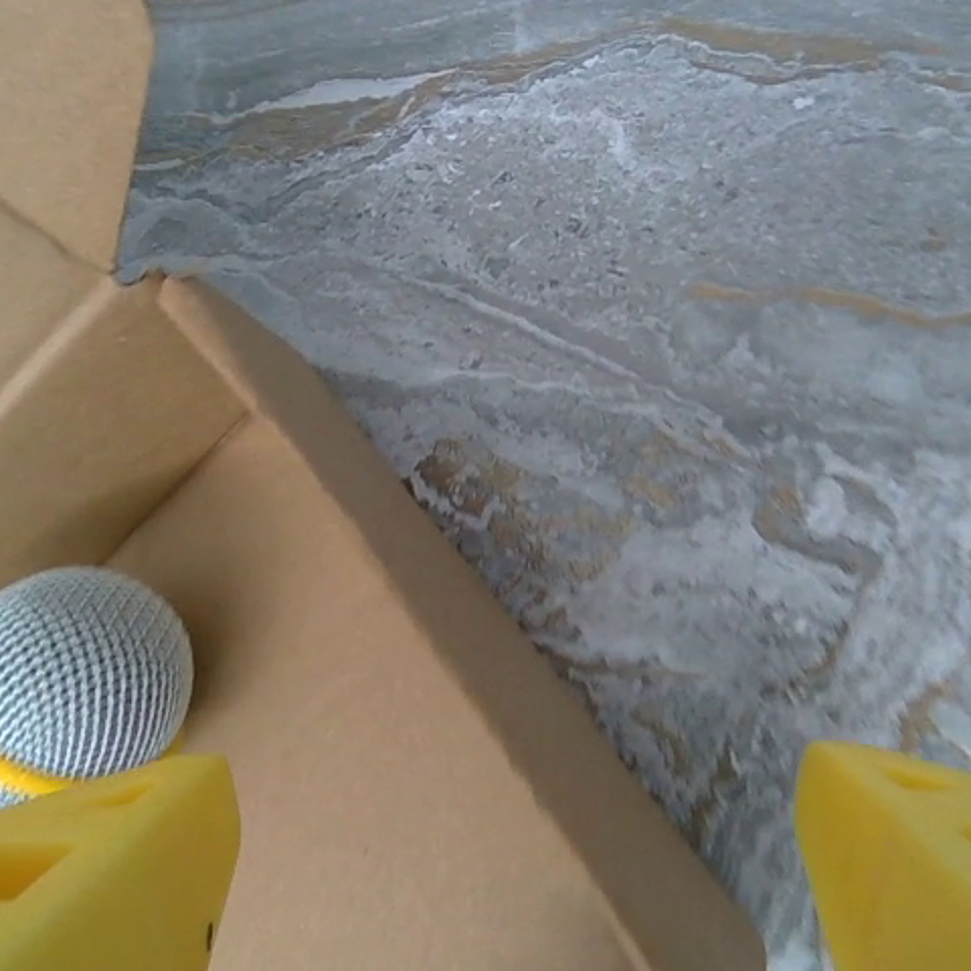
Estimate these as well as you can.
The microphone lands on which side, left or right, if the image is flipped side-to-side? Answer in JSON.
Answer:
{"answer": "right"}
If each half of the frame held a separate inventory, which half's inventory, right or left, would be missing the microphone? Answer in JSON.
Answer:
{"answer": "right"}
